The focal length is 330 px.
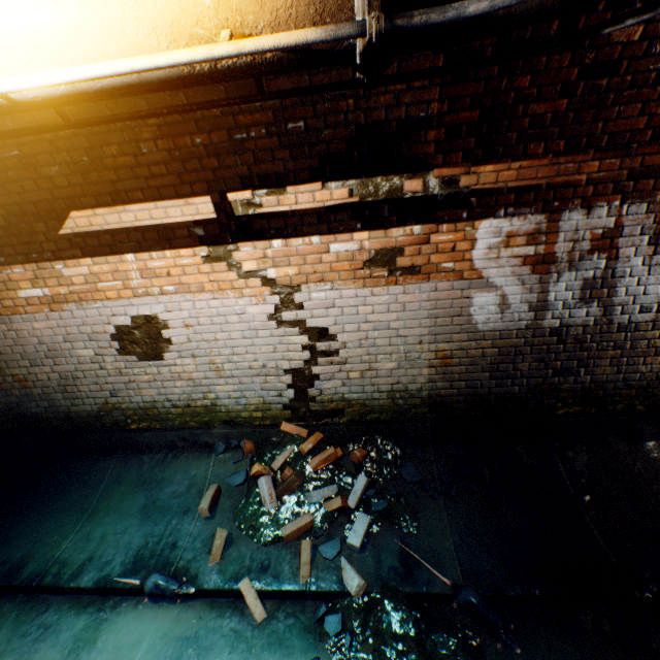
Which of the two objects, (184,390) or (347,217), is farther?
(184,390)

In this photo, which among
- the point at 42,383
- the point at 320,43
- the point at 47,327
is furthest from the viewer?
the point at 42,383

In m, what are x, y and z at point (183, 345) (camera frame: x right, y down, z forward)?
(-1.62, 0.18, 3.63)

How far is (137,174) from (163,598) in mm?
3715

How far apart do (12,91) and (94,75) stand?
33 cm

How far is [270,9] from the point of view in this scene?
3.61 feet

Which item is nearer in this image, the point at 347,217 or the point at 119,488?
the point at 347,217

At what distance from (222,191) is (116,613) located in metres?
3.75

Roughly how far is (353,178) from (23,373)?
4454 mm

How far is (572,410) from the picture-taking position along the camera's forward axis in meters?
3.59

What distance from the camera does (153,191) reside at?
2.99 metres

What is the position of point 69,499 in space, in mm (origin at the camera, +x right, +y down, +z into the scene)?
(-2951, 1923, 3740)

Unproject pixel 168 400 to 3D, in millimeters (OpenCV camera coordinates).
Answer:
(-1933, 846, 3953)

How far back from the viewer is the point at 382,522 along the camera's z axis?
315 cm

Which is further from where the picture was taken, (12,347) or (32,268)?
(12,347)

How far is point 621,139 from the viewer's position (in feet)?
8.48

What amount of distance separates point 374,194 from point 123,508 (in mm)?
4159

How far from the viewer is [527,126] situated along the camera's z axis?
8.38 ft

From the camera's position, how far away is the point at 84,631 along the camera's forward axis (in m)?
2.70

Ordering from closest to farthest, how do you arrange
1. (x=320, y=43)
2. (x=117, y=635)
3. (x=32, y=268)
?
(x=320, y=43), (x=117, y=635), (x=32, y=268)

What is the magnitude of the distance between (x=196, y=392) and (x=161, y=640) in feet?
7.06

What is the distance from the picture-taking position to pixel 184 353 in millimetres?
3709

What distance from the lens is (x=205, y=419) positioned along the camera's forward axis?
4.00 m
